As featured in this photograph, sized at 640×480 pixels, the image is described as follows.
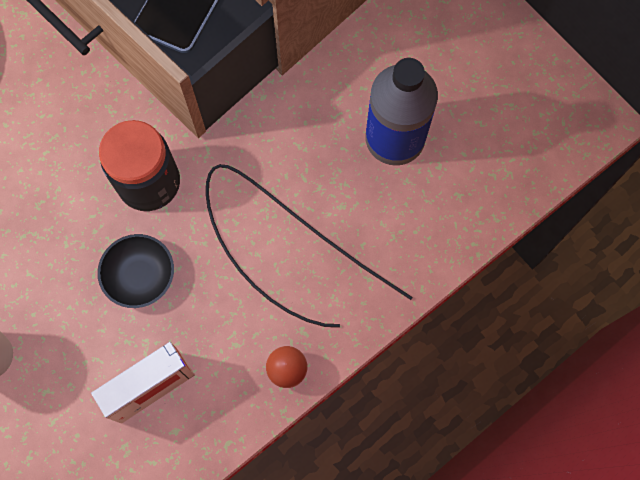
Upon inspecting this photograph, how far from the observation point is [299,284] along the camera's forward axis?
934 mm

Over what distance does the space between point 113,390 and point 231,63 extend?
0.353 meters

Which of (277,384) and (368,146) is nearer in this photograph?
(277,384)

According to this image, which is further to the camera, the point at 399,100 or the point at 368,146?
the point at 368,146

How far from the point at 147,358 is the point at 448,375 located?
0.792 m

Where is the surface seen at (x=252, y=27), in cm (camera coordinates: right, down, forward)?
(-6.9, -21.8, 89.0)

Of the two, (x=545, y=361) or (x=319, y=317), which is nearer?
(x=319, y=317)

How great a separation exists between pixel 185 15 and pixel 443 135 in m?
0.330

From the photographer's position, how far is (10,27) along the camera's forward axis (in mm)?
1023

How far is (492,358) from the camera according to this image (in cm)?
152.6

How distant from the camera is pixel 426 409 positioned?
1.501m

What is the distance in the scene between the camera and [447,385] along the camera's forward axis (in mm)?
1513

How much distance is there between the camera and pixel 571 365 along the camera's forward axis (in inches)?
52.32

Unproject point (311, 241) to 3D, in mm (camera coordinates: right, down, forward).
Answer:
(-9, 2, 948)

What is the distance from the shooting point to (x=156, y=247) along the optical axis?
93.3cm

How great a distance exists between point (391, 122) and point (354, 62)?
17.0cm

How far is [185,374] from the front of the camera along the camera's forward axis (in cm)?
87.4
